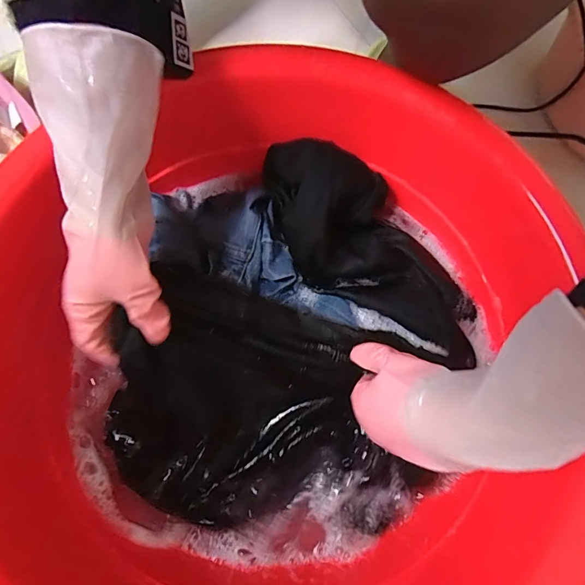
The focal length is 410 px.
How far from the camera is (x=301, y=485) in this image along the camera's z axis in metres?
0.421

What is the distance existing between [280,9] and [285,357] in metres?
0.626

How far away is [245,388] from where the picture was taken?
40.8cm

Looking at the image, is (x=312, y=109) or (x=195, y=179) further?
(x=195, y=179)

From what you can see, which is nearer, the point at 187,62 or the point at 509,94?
the point at 187,62

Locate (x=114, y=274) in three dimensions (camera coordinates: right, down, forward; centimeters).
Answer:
(-13.4, -1.3, 31.1)

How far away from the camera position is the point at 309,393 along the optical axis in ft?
1.363

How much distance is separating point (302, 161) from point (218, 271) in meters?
0.139

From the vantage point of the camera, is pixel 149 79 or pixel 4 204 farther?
pixel 4 204

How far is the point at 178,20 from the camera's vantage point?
34.2 cm

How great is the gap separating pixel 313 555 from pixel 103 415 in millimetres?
253

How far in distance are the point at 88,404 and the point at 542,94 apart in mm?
721

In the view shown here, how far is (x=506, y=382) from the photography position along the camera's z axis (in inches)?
9.29

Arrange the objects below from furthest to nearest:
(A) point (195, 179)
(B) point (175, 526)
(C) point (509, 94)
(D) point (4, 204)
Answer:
1. (C) point (509, 94)
2. (A) point (195, 179)
3. (B) point (175, 526)
4. (D) point (4, 204)

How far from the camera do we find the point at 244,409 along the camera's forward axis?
1.342 feet

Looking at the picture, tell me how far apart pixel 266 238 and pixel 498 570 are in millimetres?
336

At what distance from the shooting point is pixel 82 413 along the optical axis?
411mm

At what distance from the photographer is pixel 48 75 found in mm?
276

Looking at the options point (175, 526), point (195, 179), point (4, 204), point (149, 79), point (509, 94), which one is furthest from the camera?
point (509, 94)

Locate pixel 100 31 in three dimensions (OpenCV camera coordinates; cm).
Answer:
(-12.6, -17.0, 27.0)

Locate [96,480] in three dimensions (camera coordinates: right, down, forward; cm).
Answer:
(-18.2, 17.5, 38.5)

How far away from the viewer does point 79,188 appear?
29.5 cm

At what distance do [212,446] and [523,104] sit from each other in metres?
0.647
